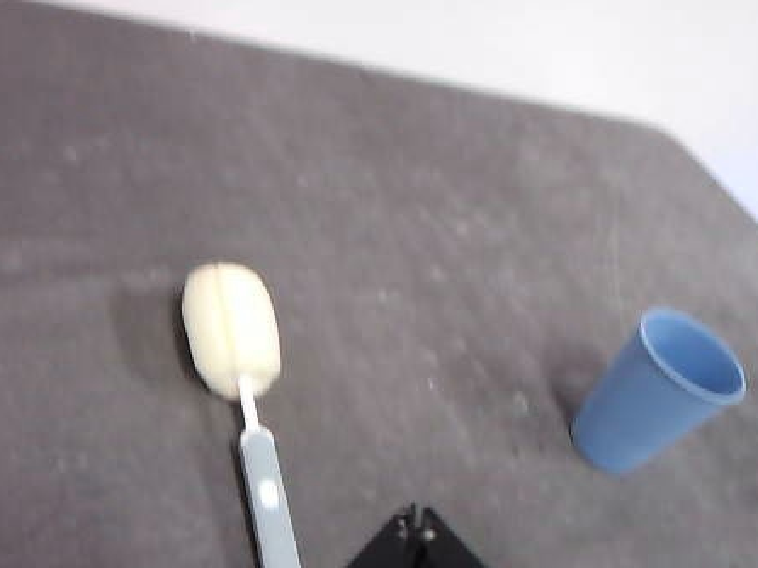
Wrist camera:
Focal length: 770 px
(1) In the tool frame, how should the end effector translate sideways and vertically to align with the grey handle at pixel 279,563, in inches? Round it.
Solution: 3 in left and 6 in down
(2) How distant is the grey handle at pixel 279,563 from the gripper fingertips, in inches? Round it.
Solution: 11 in
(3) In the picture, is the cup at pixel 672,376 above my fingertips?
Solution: yes
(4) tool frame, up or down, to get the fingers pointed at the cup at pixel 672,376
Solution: down
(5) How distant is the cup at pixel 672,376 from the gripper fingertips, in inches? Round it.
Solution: 15 in
